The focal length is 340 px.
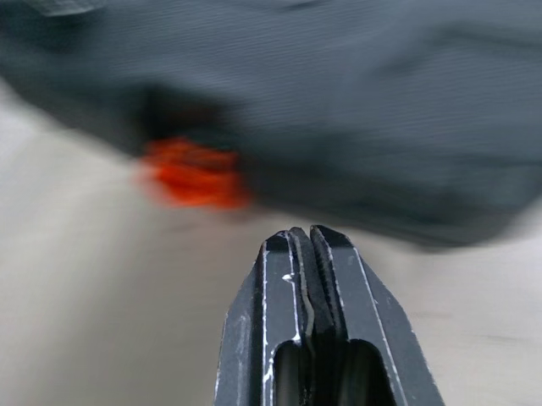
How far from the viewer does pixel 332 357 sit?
0.06 m

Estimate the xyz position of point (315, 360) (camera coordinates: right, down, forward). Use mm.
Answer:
(9, 30, 64)

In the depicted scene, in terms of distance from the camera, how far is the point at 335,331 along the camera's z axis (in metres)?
0.06

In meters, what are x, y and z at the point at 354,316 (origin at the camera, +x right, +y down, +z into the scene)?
(0.016, 0.021, 0.061)

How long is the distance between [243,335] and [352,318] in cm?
2.0

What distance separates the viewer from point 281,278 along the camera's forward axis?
69 millimetres

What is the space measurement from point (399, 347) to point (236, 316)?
3.0 cm

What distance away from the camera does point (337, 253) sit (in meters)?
0.07

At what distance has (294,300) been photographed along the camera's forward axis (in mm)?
64

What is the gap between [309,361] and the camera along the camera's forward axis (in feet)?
0.20

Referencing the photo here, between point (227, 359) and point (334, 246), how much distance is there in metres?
0.03

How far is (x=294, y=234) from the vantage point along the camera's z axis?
0.09m

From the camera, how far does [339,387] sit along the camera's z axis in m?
0.06

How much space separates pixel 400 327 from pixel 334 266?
0.02m

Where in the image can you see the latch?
(195, 173)
